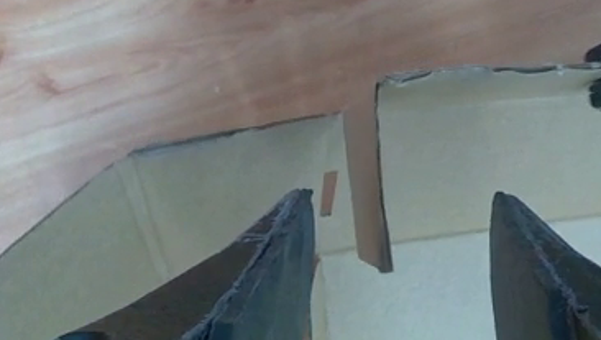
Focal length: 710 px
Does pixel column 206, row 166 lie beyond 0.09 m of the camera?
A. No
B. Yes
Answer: B.
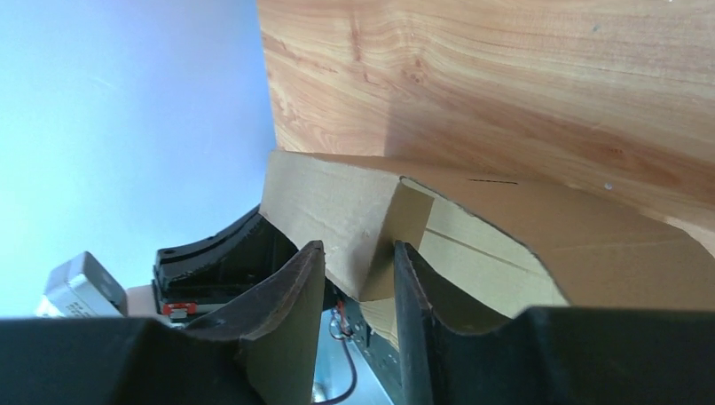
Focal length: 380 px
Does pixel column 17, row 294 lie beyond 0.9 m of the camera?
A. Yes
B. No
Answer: B.
